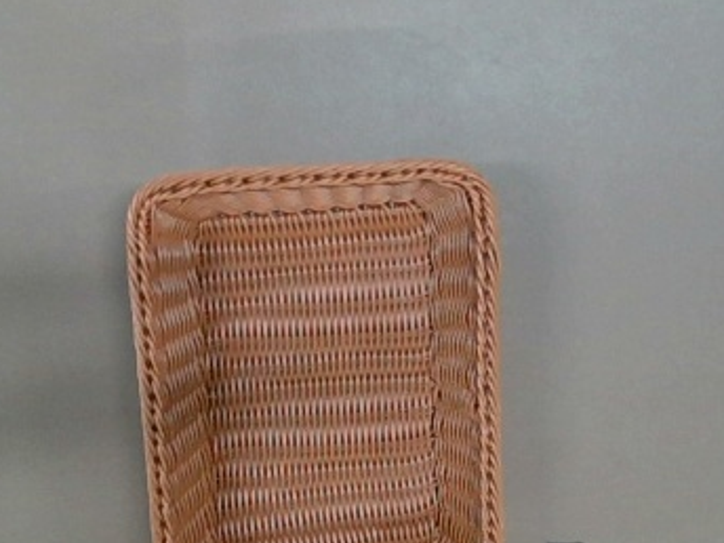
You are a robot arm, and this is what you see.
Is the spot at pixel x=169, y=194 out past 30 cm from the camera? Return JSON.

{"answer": true}

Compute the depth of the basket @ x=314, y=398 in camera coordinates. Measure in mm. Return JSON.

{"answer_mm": 613}

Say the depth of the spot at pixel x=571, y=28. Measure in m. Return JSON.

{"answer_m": 0.581}

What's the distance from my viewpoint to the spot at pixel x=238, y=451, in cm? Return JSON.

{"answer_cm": 61.7}

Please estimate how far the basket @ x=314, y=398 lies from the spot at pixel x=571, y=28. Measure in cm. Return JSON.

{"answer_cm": 32.9}

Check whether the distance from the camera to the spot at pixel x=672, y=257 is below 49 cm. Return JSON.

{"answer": false}

